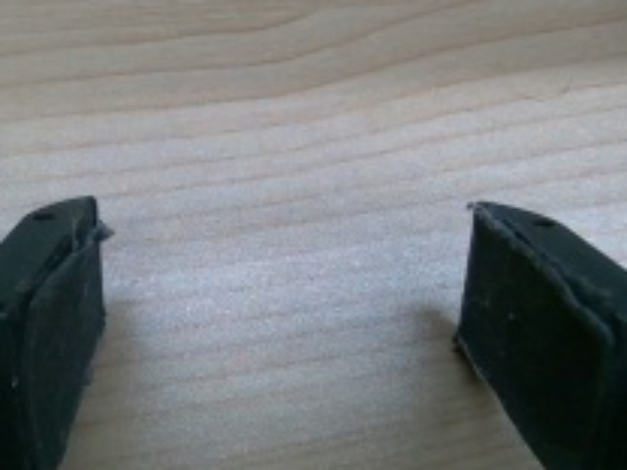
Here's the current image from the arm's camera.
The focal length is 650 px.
Tell me if the table near [37, 31] is beyond 9.3 cm from the camera.
yes
From where this photo was taken, how far away is the surface at [474, 366]? Use centimeters.
approximately 10.9 cm
Is the surface at [1, 396] more distant from the camera than 10 cm?
no
Range to the surface at [607, 354]? Use centimeters.
approximately 6.9 cm
How far does the surface at [16, 305] lie from the point of view of this shot? Use centimeters.
approximately 6.2 cm
Which is further into the scene, the surface at [507, 435] or the surface at [37, 423]?
the surface at [507, 435]
The surface at [73, 206] is how far from the camera? Use centimeters.
approximately 8.6 cm
